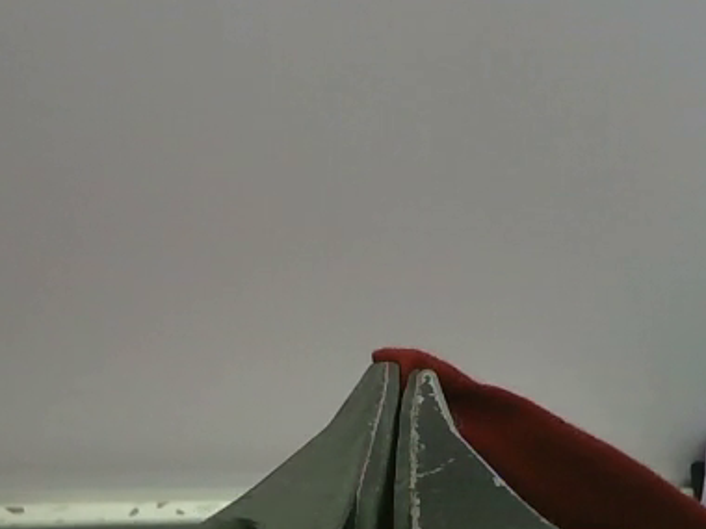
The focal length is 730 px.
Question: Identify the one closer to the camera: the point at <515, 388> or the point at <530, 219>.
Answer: The point at <530, 219>

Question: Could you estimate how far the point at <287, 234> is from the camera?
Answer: 25.9 inches

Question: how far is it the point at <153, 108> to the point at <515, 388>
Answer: 18.3 inches

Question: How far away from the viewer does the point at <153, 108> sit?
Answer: 23.4 inches

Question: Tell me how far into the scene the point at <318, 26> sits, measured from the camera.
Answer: 22.6 inches

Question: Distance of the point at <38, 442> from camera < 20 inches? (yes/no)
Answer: No

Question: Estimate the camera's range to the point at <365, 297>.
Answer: 27.6 inches

